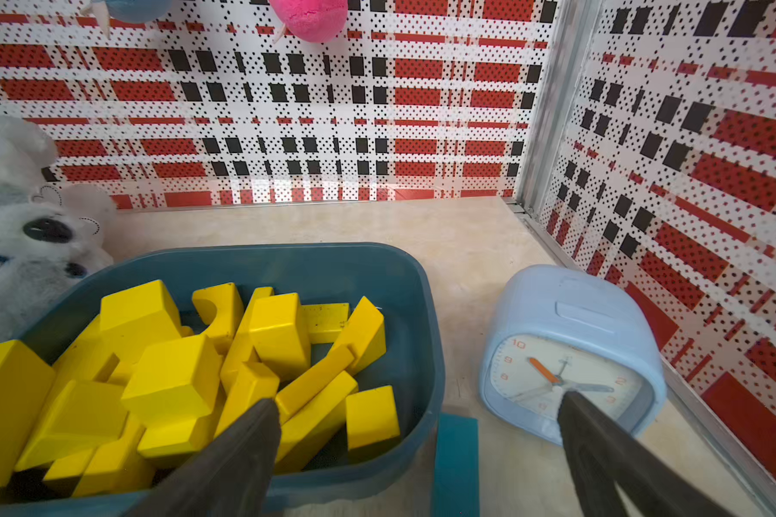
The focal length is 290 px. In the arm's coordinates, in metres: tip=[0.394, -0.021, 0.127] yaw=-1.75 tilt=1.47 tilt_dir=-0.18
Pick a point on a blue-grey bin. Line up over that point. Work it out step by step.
Blue-grey bin: at (358, 268)
Going straight down, the gripper lands: below the picture
Offset right in the picture ≈ -0.051 m
Offset up in the picture ≈ 0.154 m
Picture right, in the arm's axes = (cos(yaw), sin(yaw)) = (cos(-1.75), sin(-1.75)) = (-0.178, -0.984)
Picture up, in the arm's axes = (-sin(yaw), cos(yaw)) = (0.984, -0.178)
Move = offset right × picture right + offset up × picture up = -0.051 × (-0.178, -0.984) + 0.154 × (0.984, -0.178) = (0.161, 0.023) m
New position = tip + move = (0.394, -0.021) + (0.161, 0.023) = (0.555, 0.002) m
Distance to move = √(0.161² + 0.023²) = 0.163 m
Lined up before the move (within 0.02 m)? 0.163 ≥ 0.02, so no
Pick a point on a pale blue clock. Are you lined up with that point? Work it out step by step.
Pale blue clock: at (577, 349)
Going straight down, the gripper lands: below the picture
Offset right in the picture ≈ 0.088 m
Offset up in the picture ≈ 0.055 m
Picture right, in the arm's axes = (cos(yaw), sin(yaw)) = (cos(-1.75), sin(-1.75)) = (-0.178, -0.984)
Picture up, in the arm's axes = (-sin(yaw), cos(yaw)) = (0.984, -0.178)
Move = offset right × picture right + offset up × picture up = 0.088 × (-0.178, -0.984) + 0.055 × (0.984, -0.178) = (0.038, -0.096) m
New position = tip + move = (0.394, -0.021) + (0.038, -0.096) = (0.432, -0.117) m
Distance to move = √(0.038² + (-0.096)²) = 0.103 m
Lined up (within 0.02 m)? 0.103 ≥ 0.02, so no
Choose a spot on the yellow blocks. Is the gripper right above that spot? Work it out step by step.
Yellow blocks: at (179, 380)
Going straight down, the gripper lands: below the picture
Offset right in the picture ≈ -0.120 m
Offset up in the picture ≈ 0.037 m
Picture right, in the arm's axes = (cos(yaw), sin(yaw)) = (cos(-1.75), sin(-1.75)) = (-0.178, -0.984)
Picture up, in the arm's axes = (-sin(yaw), cos(yaw)) = (0.984, -0.178)
Move = offset right × picture right + offset up × picture up = -0.120 × (-0.178, -0.984) + 0.037 × (0.984, -0.178) = (0.058, 0.111) m
New position = tip + move = (0.394, -0.021) + (0.058, 0.111) = (0.452, 0.090) m
Distance to move = √(0.058² + 0.111²) = 0.125 m
Lined up (within 0.02 m)? 0.125 ≥ 0.02, so no
